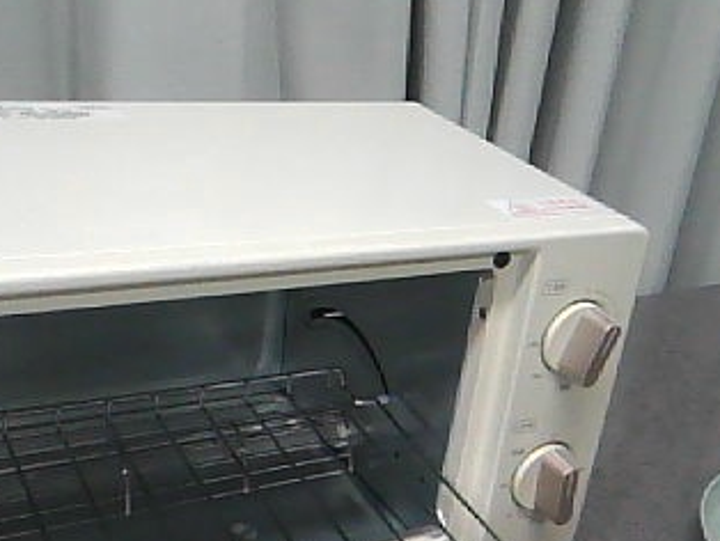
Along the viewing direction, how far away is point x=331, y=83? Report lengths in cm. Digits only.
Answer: 76.6
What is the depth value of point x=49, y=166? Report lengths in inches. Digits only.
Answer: 18.4
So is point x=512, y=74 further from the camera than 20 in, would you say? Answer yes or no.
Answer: Yes
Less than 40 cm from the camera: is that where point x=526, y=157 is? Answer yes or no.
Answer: No
